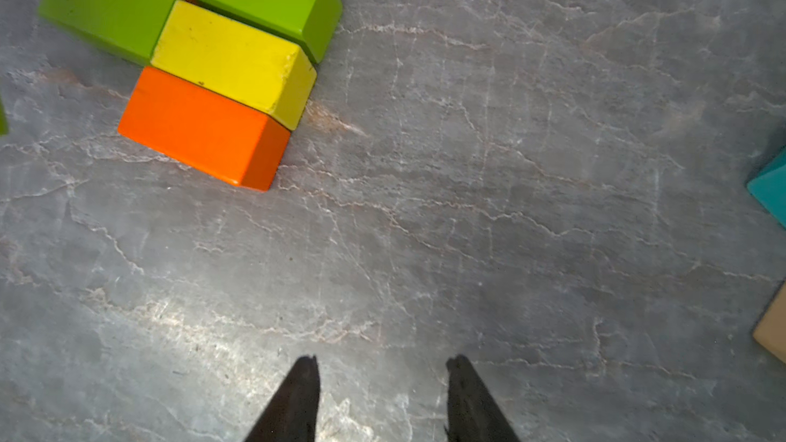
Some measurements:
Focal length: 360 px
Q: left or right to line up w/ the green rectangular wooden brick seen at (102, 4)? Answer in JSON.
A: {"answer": "left"}
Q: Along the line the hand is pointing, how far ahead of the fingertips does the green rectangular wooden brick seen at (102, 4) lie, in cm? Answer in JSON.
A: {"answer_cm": 11}
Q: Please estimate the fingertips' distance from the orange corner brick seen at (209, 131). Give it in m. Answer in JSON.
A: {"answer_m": 0.11}
